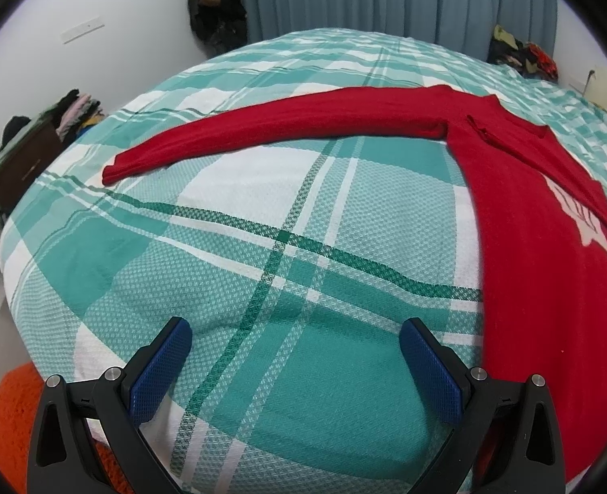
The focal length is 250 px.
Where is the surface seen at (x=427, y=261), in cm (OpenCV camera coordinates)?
(5.6, 0.6, 10.3)

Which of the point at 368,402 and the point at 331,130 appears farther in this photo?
the point at 331,130

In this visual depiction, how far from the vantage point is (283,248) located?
112mm

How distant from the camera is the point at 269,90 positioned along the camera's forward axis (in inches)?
10.94

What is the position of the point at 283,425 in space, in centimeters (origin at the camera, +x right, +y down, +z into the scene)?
(-0.6, 6.1, 7.0)

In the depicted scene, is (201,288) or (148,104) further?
(148,104)

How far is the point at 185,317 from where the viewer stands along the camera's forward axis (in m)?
0.095

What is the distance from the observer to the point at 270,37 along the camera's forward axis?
178.6cm

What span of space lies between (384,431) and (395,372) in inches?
0.95

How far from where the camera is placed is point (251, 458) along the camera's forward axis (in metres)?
0.062

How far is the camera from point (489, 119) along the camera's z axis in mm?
211

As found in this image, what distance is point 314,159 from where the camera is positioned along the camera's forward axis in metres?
0.158

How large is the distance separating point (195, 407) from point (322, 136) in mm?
193

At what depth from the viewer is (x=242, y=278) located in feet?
0.339

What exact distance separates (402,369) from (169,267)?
11.4 cm

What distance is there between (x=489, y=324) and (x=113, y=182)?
11.54 inches

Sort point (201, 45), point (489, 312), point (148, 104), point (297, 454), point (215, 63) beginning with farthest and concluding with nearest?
point (201, 45), point (215, 63), point (148, 104), point (489, 312), point (297, 454)

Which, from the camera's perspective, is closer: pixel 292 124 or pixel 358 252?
pixel 358 252

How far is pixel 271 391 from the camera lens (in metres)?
0.079

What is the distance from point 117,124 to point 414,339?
46.2 centimetres

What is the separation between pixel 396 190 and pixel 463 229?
4.5 centimetres

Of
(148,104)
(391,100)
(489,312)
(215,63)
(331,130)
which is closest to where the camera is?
(489,312)

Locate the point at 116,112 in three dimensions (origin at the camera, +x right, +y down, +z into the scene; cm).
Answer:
(-34.5, -25.2, 31.2)
